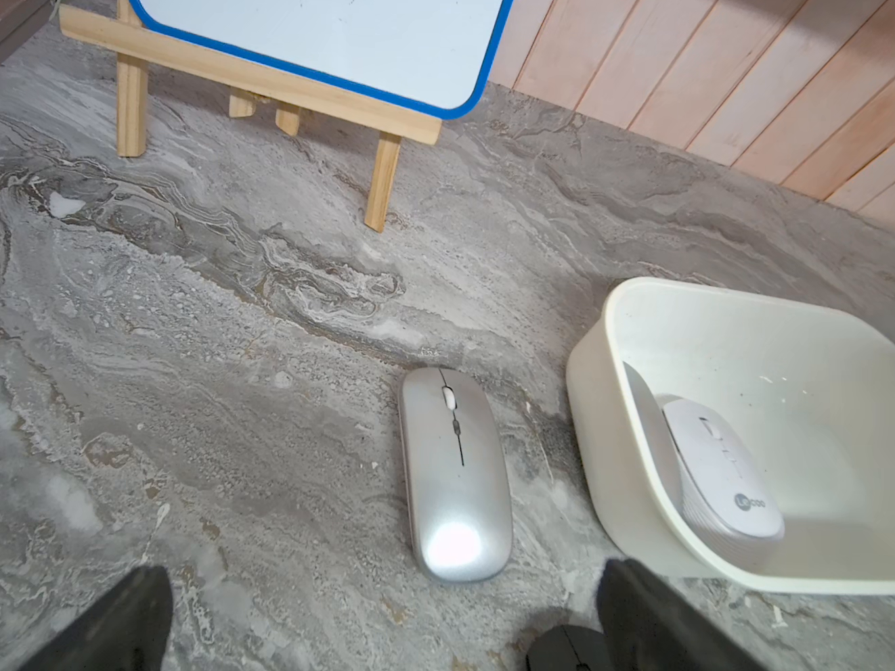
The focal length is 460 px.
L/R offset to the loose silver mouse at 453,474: 3cm right
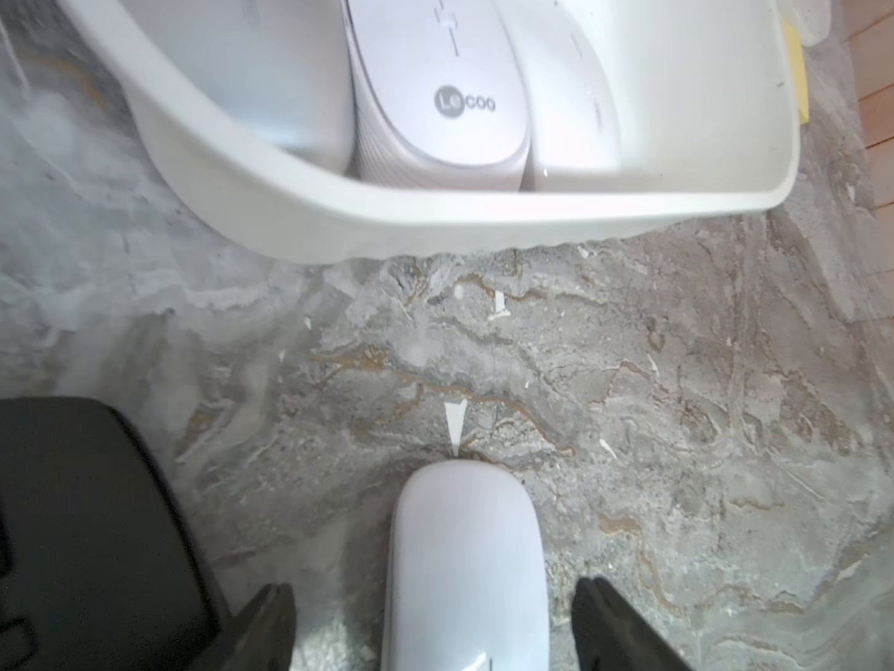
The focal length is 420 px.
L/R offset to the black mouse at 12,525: 8cm left
